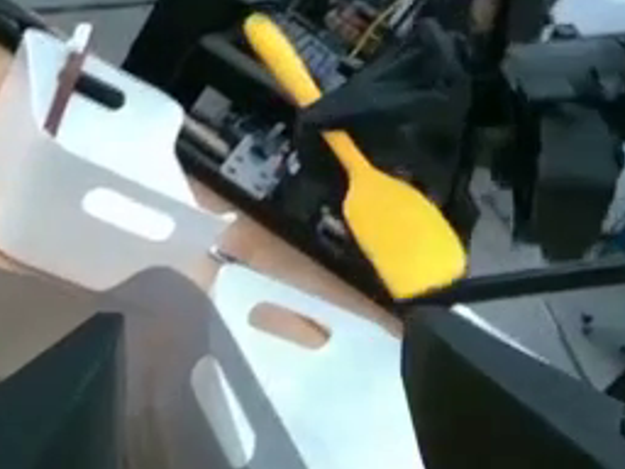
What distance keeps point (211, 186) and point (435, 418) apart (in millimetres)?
676

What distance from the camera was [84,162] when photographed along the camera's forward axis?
1.373ft

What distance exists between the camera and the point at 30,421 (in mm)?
71

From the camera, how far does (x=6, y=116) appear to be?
490mm

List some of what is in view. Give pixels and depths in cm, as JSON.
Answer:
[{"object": "yellow spatula", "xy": [357, 169], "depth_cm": 37.4}]

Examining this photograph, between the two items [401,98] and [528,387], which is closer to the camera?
[528,387]

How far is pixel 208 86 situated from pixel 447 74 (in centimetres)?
77.1

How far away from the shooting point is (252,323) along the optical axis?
0.444m

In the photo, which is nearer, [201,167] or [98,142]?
[98,142]

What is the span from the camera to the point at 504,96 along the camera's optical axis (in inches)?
15.08

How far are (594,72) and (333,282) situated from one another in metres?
0.403

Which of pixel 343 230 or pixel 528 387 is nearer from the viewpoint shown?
pixel 528 387

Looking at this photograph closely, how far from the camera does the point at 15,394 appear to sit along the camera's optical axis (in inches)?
2.98

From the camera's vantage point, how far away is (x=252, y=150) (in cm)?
86.6

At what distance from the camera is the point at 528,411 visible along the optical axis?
78 millimetres

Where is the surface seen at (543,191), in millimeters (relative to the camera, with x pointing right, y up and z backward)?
(98, 19, -364)

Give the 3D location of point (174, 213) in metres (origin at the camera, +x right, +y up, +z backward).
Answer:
(-0.081, 0.012, -0.454)

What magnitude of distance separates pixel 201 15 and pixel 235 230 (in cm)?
47.3
